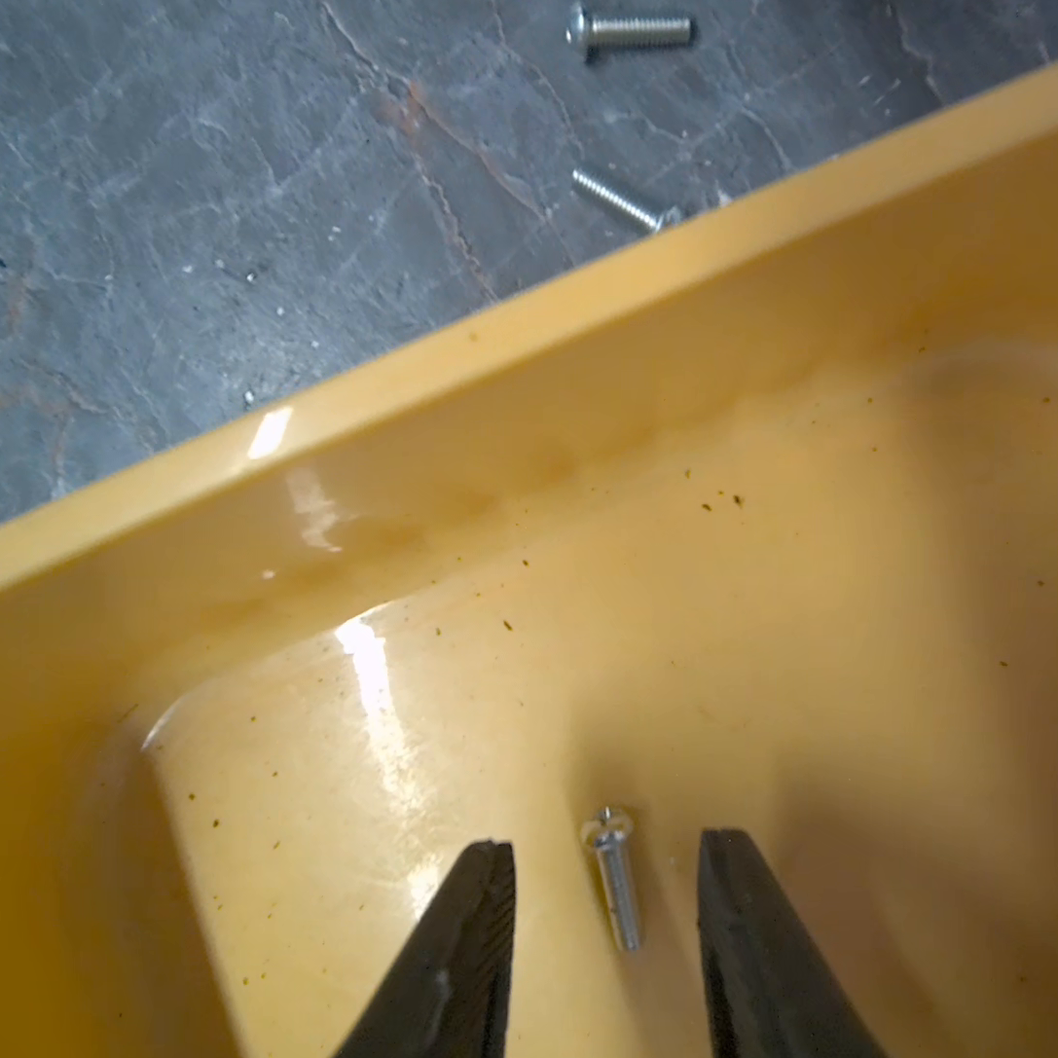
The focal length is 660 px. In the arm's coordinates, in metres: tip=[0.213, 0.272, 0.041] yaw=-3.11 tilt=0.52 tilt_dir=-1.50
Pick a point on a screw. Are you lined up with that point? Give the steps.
Screw: at (604, 835)
Spot straight below the gripper: (615, 814)
Offset right in the image ≈ -0.002 m
Offset up in the image ≈ -0.004 m
Image right, in the arm's axes = (cos(yaw), sin(yaw)) = (cos(-3.11), sin(-3.11)) = (-1.000, -0.032)
Image up, in the arm's axes = (-sin(yaw), cos(yaw)) = (0.032, -1.000)
Move = offset right × image right + offset up × image up = -0.002 × (-1.000, -0.032) + (-0.004) × (0.032, -1.000) = (0.002, 0.004) m
New position = tip + move = (0.213, 0.272) + (0.002, 0.004) = (0.215, 0.276) m
Distance to move = √(0.002² + 0.004²) = 0.004 m
Lined up (within 0.02 m)? 0.004 < 0.02, so yes
